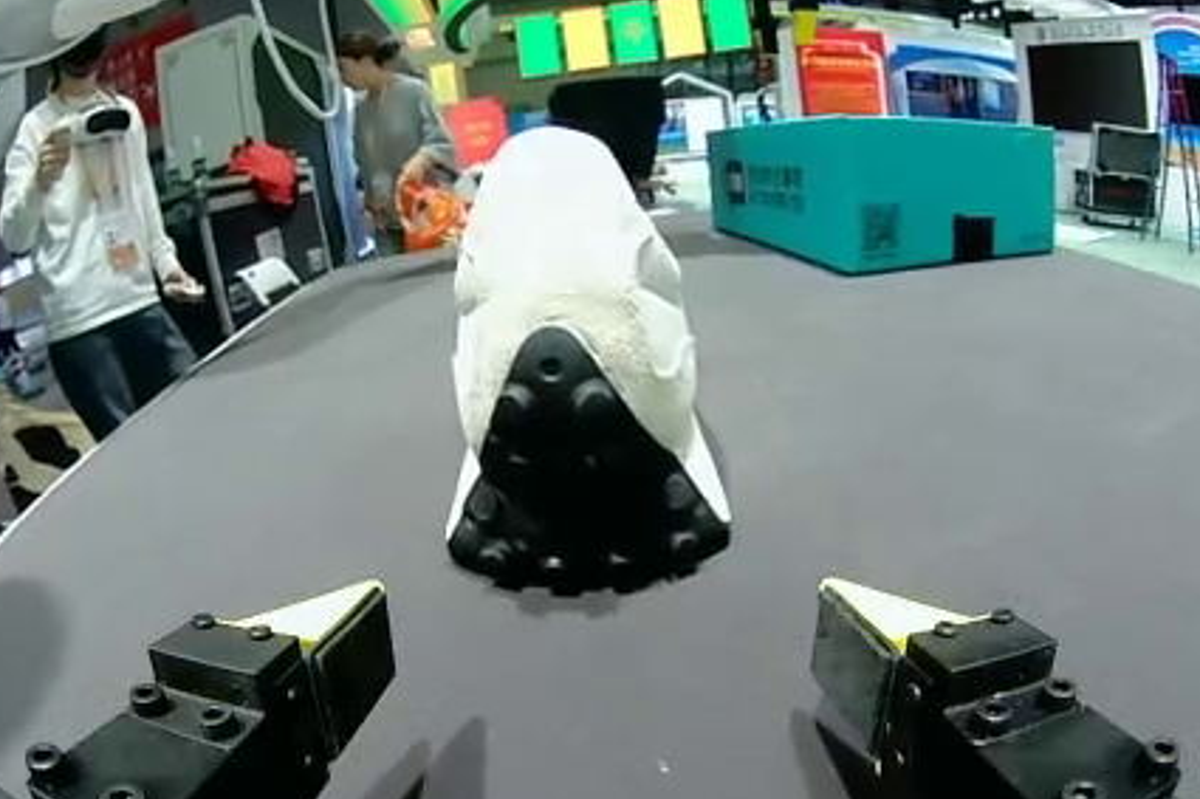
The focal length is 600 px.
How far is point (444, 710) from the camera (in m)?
0.13
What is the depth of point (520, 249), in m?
0.15
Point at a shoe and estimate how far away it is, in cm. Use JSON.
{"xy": [585, 478], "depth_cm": 15.2}
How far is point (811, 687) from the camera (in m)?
0.12
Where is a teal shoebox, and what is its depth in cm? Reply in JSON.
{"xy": [851, 193], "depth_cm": 46.1}
